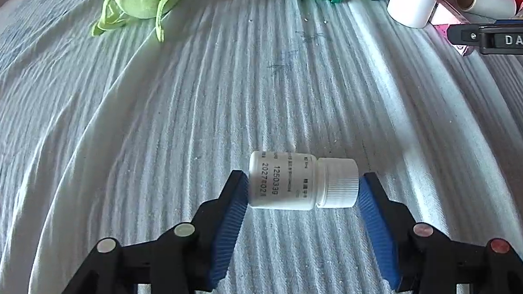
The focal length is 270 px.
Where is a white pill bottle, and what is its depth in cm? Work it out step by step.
Pixel: (302, 182)
Edge pixels: (302, 210), (304, 153)
Span in pixels = √((304 - 302)² + (210 - 153)²) = 57 px
Real span ≈ 2.5 cm
Depth = focal length × real span / span in pixels = 270 × 2.5 / 57 = 11.8 cm
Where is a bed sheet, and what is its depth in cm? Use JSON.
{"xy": [79, 141], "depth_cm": 12.6}
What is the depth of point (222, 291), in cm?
10.2
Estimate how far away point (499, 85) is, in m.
0.218
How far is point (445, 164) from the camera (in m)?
0.157
